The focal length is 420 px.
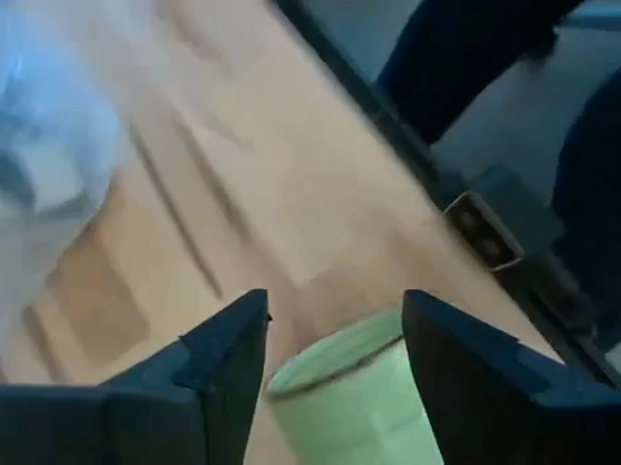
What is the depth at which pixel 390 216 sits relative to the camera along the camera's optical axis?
282mm

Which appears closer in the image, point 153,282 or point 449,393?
point 449,393

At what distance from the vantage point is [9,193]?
0.785ft

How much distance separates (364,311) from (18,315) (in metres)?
0.235

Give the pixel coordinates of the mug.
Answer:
[353,401]

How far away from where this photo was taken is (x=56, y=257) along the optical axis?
0.935 ft

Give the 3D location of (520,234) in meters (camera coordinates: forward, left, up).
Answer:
(0.220, -0.109, -0.001)

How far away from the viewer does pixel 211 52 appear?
315mm

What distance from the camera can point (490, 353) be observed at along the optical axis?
2.76 inches

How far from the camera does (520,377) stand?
0.204 ft

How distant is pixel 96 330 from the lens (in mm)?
274

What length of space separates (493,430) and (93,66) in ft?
1.180

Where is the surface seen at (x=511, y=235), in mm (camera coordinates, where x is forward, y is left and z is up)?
(220, -105, -2)

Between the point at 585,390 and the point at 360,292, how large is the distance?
215 millimetres

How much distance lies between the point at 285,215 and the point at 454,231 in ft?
0.366

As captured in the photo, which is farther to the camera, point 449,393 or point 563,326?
point 563,326

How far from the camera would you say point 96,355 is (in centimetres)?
27.0
